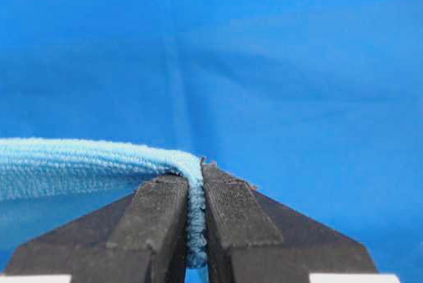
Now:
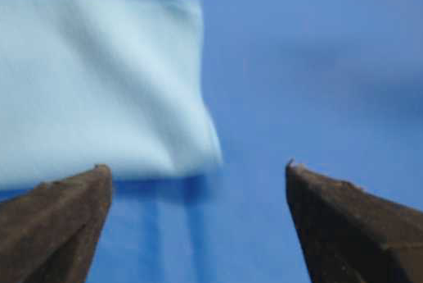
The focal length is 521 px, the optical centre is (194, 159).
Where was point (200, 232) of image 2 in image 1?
out of view
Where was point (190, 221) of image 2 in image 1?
out of view
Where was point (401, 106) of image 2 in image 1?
out of view
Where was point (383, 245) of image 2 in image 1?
on the gripper
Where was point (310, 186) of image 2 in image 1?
on the gripper
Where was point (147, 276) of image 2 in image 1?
out of view
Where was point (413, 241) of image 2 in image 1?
on the gripper
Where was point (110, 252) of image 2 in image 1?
out of view
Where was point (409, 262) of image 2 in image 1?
on the gripper
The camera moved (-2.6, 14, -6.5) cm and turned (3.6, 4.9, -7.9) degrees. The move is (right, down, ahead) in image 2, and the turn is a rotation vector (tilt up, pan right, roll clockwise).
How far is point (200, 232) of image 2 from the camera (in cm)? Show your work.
In image 1: out of view, so can't triangulate
Depth by eye ~ 34.1 cm
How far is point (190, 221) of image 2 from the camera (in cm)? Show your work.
In image 1: out of view, so can't triangulate
Depth by eye ~ 34.3 cm
